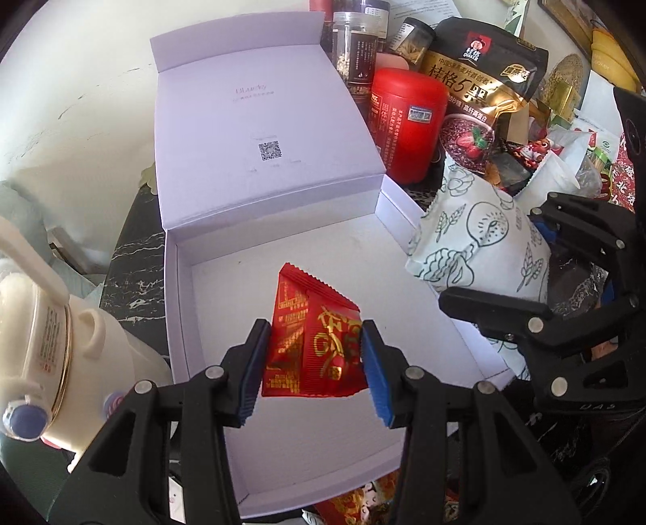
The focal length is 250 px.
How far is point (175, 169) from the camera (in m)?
0.194
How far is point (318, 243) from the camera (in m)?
0.253
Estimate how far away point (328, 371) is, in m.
0.101
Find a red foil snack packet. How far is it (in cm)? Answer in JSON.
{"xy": [315, 339], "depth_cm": 10.4}
